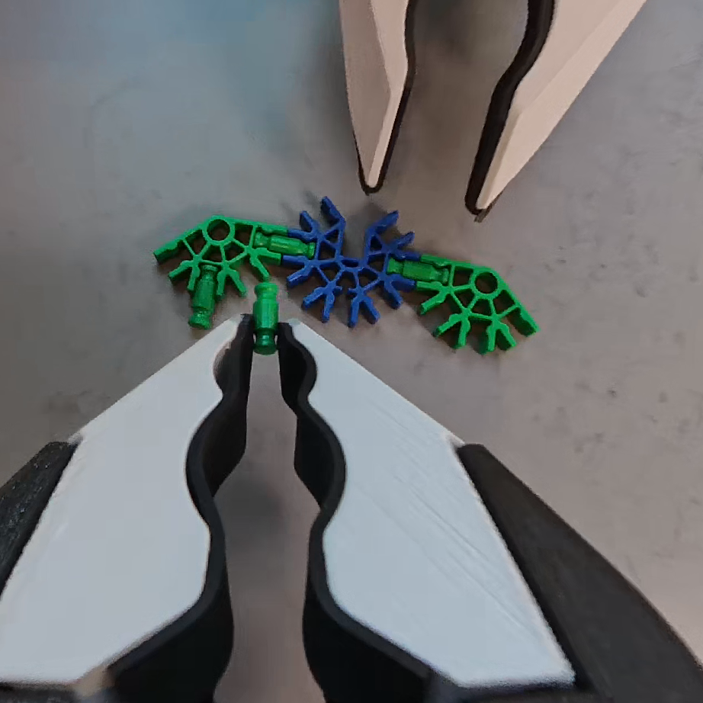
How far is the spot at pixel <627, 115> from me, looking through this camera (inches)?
around 8.0 in

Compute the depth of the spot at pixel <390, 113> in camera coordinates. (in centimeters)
around 14.6 cm

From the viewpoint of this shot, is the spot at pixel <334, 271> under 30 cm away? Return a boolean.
true

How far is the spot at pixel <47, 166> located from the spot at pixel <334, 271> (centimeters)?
around 9.1 cm

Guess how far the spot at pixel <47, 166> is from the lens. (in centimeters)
around 17.5 cm

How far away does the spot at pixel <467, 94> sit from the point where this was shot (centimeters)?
around 19.8 cm

